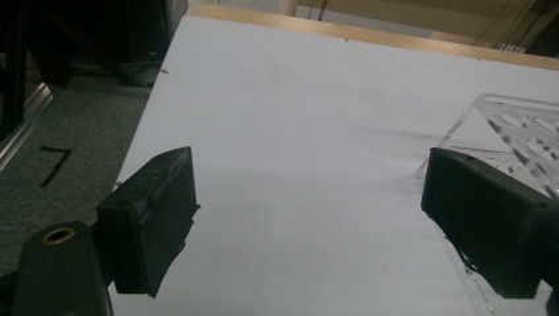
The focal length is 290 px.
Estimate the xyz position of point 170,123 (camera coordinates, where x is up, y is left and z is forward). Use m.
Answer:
(0.026, 0.079, 0.208)

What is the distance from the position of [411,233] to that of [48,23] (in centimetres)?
143.6

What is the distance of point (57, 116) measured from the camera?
3.674ft

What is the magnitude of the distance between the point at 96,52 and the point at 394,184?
140.3 centimetres

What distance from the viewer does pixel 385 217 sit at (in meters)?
0.18

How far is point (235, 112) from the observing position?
0.23 m

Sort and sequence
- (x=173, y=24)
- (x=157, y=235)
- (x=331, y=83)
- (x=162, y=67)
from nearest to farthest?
1. (x=157, y=235)
2. (x=162, y=67)
3. (x=331, y=83)
4. (x=173, y=24)

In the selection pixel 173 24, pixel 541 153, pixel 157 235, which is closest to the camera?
pixel 157 235

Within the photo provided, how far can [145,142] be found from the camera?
0.19 m

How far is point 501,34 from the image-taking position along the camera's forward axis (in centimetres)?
151.5

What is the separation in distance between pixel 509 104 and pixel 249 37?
25.3 cm

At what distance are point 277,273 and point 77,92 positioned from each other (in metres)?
1.44

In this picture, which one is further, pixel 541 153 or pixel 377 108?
pixel 377 108

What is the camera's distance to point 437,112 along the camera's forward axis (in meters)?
0.29

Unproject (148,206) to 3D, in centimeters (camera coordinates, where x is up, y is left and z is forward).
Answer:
(-1.2, 3.1, 6.8)

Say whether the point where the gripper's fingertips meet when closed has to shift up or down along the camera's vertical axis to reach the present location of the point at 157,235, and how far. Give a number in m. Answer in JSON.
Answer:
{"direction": "down", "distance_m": 0.018}

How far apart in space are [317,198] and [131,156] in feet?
0.40

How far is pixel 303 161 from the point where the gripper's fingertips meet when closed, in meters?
0.10

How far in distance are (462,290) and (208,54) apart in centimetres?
27.6

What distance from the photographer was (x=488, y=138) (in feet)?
0.89

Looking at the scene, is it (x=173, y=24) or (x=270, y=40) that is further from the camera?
(x=173, y=24)

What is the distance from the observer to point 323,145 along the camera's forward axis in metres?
0.22

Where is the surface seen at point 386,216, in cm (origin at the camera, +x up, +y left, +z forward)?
(-3.8, -7.0, 18.6)

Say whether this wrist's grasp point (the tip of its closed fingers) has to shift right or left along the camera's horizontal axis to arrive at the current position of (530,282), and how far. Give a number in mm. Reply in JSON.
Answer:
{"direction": "right", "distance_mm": 52}

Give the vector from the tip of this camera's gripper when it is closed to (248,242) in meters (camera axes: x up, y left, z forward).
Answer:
(-0.044, 0.027, 0.044)

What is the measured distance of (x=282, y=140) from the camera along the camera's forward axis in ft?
0.71

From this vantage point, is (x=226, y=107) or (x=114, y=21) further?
(x=114, y=21)
